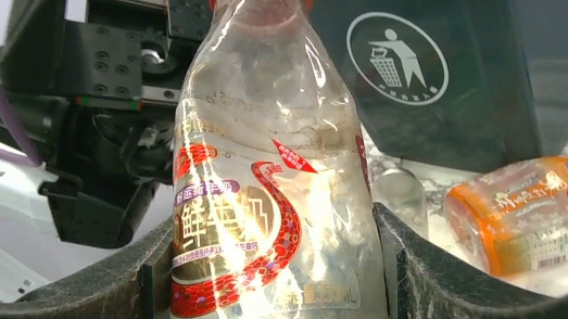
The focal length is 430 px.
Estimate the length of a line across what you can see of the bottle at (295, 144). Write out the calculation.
Actual span ≈ 5.7 cm
Edges: (175, 156), (362, 138)
Span in pixels = √((362 − 175)² + (156 − 138)²) = 188 px
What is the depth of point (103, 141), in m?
0.279
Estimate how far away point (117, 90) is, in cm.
21.0
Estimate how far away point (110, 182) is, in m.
0.308
